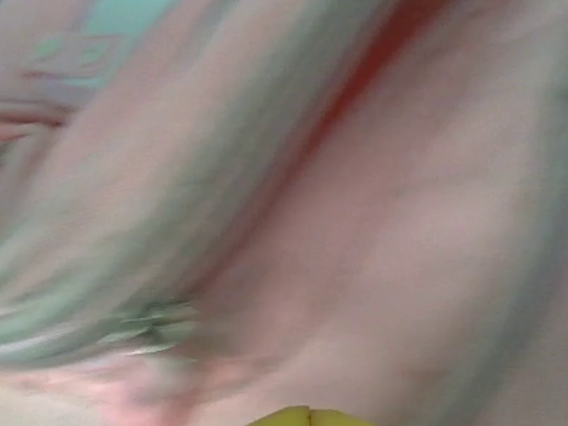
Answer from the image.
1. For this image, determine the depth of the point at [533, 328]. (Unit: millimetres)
169
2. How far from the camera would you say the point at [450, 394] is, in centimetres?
16
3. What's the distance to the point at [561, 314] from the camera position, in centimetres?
17
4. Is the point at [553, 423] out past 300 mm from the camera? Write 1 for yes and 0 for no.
0
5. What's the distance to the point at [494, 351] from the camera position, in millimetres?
164
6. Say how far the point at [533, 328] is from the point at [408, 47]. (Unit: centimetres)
11
